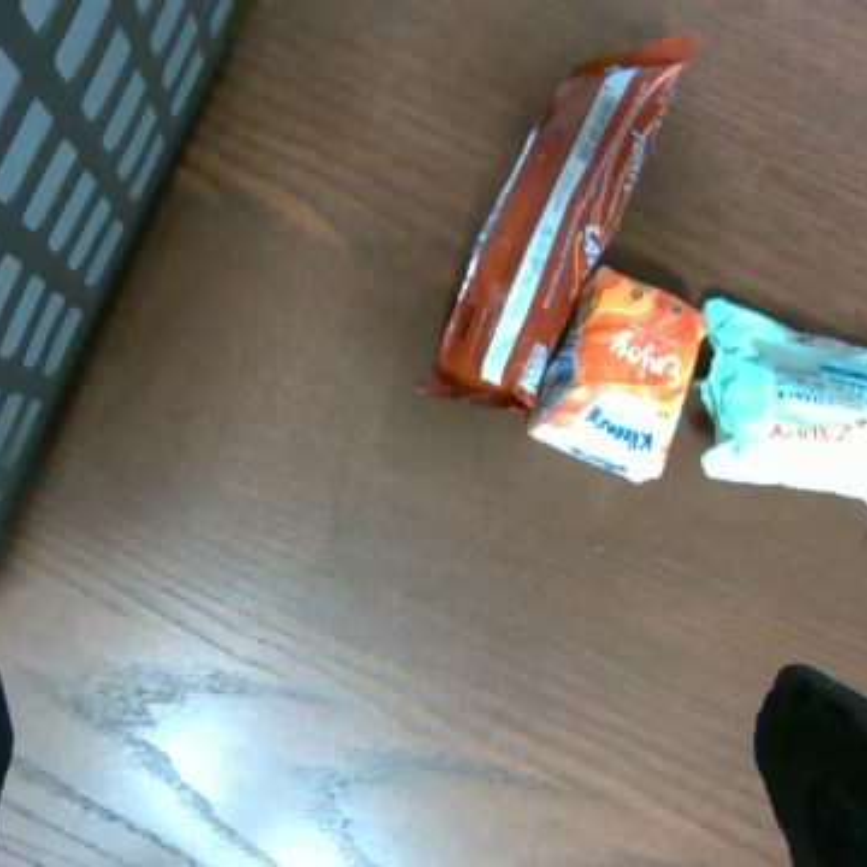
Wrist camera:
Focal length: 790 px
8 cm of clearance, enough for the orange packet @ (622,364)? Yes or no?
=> yes
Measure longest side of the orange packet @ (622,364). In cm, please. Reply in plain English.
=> The physical length of the orange packet @ (622,364) comes to roughly 7.3 cm.
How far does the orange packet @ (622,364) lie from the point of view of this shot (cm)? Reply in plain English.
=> The orange packet @ (622,364) is at a depth of 30.5 cm.
